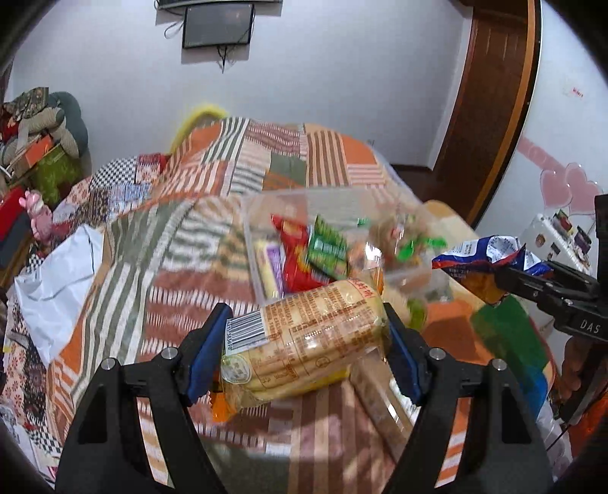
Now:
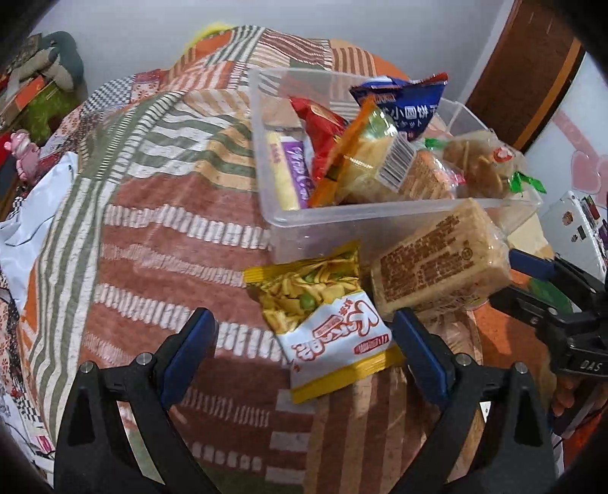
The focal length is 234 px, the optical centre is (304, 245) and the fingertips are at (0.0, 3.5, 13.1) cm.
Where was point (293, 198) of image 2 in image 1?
[274, 286]
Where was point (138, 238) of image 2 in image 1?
[178, 310]
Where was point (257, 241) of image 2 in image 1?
[255, 312]
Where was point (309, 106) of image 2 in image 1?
[282, 224]
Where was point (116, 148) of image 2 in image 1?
[149, 244]
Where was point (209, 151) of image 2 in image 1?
[219, 254]
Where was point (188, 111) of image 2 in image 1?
[198, 218]
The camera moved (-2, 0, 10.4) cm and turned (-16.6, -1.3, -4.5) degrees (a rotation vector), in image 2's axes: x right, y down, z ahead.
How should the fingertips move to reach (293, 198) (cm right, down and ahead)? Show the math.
In image 1: (274, 286)
Lens distortion: too large to triangulate
Depth by eye: about 14.4 cm
Right of the camera = (x - centre x) * depth / focal length = (293 - 304) * 14.4 / 234 = -0.7 cm
Down from the camera = (y - centre y) * depth / focal length = (198 - 245) * 14.4 / 234 = -2.9 cm
From the fingertips = (right, down, depth) - fingertips = (-0.7, -2.9, 14.4) - (0.0, 3.5, 13.1) = (-0.7, -6.4, 1.3) cm
Between the fingers? no
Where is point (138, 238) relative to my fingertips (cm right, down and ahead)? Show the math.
In image 1: (178, 310)
Lens distortion: too large to triangulate
Depth by eye: about 13.7 cm
Right of the camera: about -11.9 cm
Down from the camera: about -0.5 cm
From the fingertips = (right, down, depth) - fingertips = (-11.9, -0.5, 13.7) - (0.0, 3.5, 13.1) = (-11.9, -4.0, 0.6) cm
Between the fingers? no
